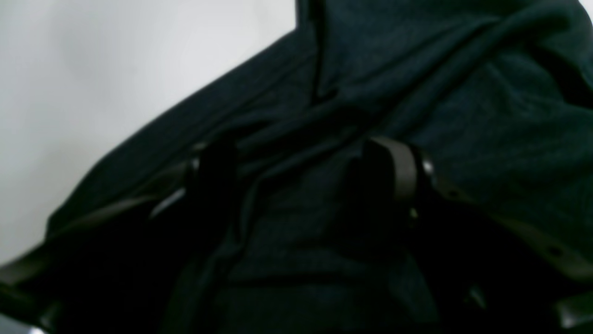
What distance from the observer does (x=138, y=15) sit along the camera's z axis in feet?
0.474

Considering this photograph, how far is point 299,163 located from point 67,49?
0.145 metres

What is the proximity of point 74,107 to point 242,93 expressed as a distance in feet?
0.302

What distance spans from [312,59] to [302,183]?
2.66 inches

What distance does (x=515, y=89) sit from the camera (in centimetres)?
13.8

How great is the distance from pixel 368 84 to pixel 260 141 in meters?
0.062

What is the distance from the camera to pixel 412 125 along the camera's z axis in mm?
129

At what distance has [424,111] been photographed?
0.427 ft

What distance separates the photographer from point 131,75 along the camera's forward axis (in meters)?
0.139

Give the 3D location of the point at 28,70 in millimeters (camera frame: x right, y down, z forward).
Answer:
(-149, -54, 133)

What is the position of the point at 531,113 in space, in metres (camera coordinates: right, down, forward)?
(0.122, -0.030, 0.132)

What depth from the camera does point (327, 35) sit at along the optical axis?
0.135 metres

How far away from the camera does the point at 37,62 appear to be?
0.135 metres

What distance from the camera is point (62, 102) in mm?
133

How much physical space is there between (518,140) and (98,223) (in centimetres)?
17.7

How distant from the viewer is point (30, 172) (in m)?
0.126

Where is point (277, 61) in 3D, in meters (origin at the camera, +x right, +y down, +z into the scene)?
(-0.013, -0.057, 0.133)

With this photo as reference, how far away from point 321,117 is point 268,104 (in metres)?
0.028
